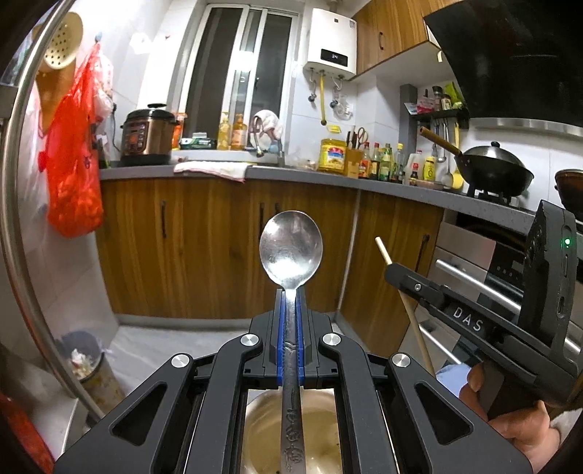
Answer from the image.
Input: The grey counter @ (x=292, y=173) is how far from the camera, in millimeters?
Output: The grey counter @ (x=292, y=173) sits about 851 mm away.
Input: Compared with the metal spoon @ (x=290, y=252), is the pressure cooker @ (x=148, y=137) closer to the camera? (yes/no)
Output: no
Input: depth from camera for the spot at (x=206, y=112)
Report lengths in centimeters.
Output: The camera is 127.5 cm from the spot at (x=206, y=112).
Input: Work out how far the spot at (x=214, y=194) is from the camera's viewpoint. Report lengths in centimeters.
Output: The depth is 81.5 cm.
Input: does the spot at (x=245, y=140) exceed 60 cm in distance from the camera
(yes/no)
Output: yes
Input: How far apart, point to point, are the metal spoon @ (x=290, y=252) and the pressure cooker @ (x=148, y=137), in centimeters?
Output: ~96.9 cm
